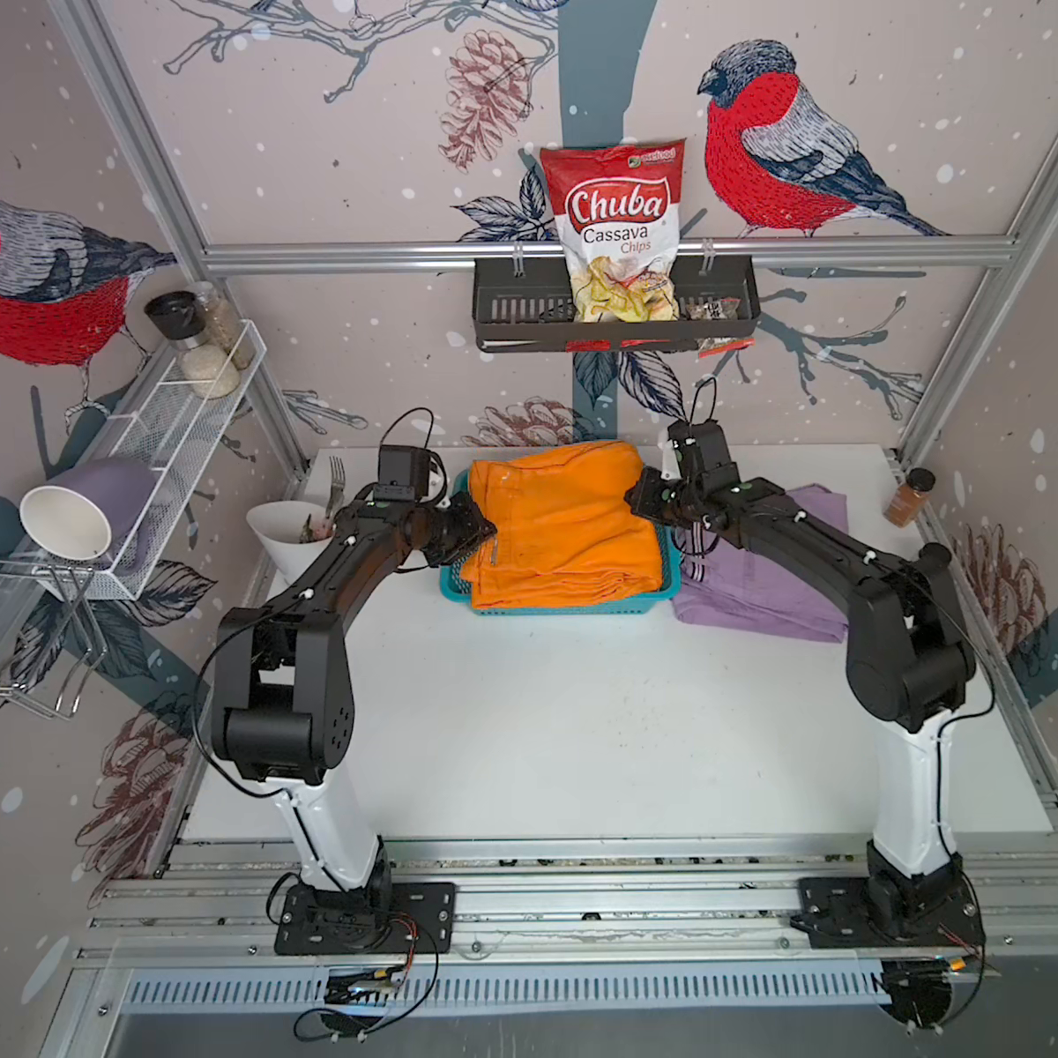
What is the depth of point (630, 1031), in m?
0.692
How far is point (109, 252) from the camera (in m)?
0.805
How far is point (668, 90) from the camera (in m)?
0.824
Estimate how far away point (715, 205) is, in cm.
93.4
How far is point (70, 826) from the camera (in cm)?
73.9
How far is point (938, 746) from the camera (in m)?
0.588
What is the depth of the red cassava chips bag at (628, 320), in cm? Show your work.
True span ≈ 14.3 cm
Endpoints: (577, 322), (679, 318)
Span in the image = √((679 - 577)² + (322 - 318)²) = 102 px
Focal length ≈ 640 px
Distance = focal length · true span / span in the image = 640 · 14.3 / 102 = 89.7 cm
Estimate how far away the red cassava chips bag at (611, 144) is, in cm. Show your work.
True span ≈ 18.4 cm
Endpoints: (538, 149), (684, 139)
Span in the image = √((684 - 538)² + (149 - 139)²) = 146 px
Distance = focal length · true span / span in the image = 640 · 18.4 / 146 = 80.7 cm
